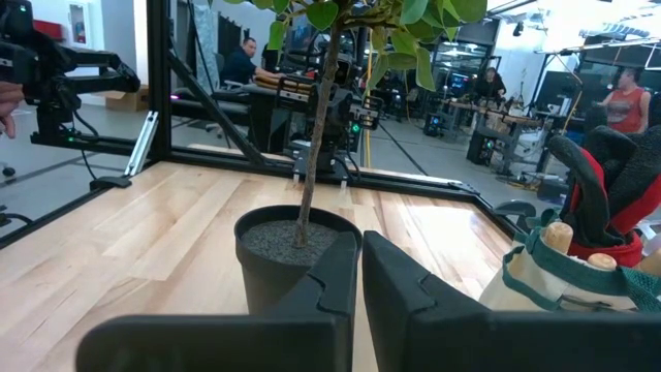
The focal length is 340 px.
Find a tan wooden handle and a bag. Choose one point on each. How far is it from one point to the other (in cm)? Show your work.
Tan wooden handle: at (559, 233), depth ≈ 25.1 cm
Bag: at (544, 280), depth ≈ 25.7 cm
Gap across the image ≈ 3.8 cm
Depth gap = 25.7 - 25.1 = 0.6 cm
Total distance = √(gap across the image² + depth gap²) = √(3.8² + 0.6²) = 3.8 cm
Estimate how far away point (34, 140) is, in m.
0.728
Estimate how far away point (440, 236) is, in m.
0.587
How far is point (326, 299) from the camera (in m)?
0.062
